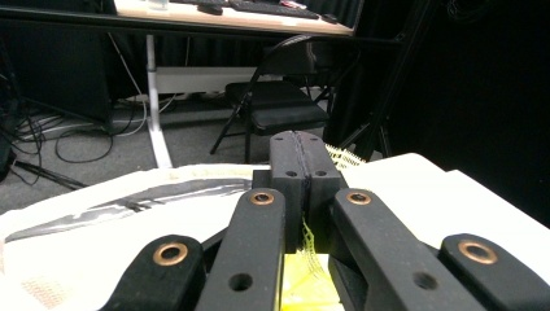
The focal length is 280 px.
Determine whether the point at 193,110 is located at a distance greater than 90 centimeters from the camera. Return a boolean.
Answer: True
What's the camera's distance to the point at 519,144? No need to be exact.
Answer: Roughly 102 centimeters
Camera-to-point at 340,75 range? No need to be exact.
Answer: Roughly 124 centimeters
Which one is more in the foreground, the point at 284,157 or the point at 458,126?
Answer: The point at 284,157
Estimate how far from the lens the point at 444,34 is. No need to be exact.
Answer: Roughly 123 centimeters
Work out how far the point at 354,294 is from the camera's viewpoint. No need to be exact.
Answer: Roughly 7 centimeters
